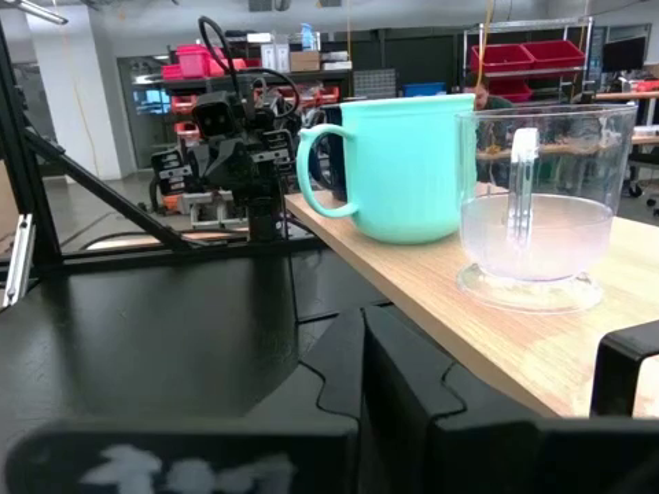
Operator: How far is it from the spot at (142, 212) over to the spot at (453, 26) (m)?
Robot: My estimate is 3.00 m.
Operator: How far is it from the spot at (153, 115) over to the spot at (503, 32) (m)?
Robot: My estimate is 3.01 m.
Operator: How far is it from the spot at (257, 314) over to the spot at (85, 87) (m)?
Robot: My estimate is 4.24 m.
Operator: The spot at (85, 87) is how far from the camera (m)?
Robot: Depth: 3.91 m.
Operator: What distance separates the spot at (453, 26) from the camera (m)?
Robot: 3.06 m or so.
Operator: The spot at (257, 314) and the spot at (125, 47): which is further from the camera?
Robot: That's the spot at (125, 47).
